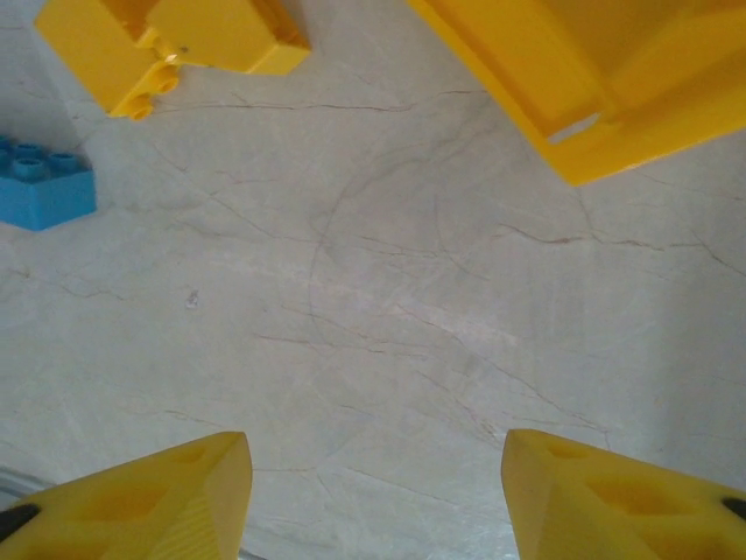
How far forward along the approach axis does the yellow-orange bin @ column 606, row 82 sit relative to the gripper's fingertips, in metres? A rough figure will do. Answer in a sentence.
Counting only the direction the gripper points, the yellow-orange bin @ column 606, row 82 is ahead of the jaw tips by 0.05 metres.

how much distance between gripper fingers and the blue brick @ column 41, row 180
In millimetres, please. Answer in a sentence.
The blue brick @ column 41, row 180 lies roughly 164 millimetres from the fingertips.

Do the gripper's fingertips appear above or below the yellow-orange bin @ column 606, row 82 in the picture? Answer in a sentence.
The gripper's fingertips appear below the yellow-orange bin @ column 606, row 82 in the picture.

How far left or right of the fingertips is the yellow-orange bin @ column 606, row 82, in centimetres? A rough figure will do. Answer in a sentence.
The arm's lateral step to align the jaws with the yellow-orange bin @ column 606, row 82 is 5 centimetres right.

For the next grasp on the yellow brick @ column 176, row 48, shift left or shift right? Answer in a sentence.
The side of the gripper that the yellow brick @ column 176, row 48 is on is the left.

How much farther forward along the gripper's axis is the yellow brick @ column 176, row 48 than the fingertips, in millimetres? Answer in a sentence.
The remaining forward travel before the fingers are even with the yellow brick @ column 176, row 48 is 84 millimetres.

